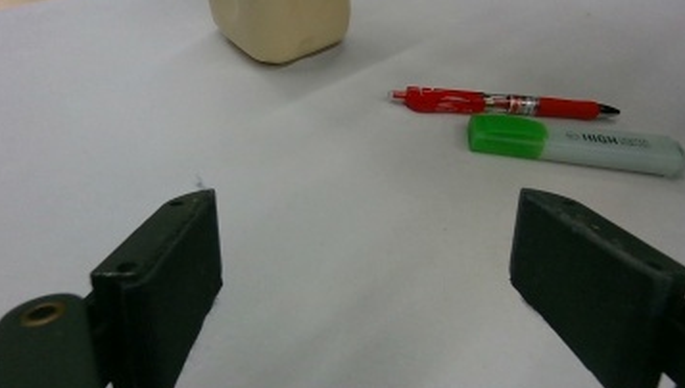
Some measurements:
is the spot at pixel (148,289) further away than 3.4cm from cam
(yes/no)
yes
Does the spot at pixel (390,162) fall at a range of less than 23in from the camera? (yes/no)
yes
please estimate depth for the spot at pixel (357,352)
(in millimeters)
165mm
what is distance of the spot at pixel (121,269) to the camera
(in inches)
2.6in
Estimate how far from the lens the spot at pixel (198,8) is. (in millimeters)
341mm
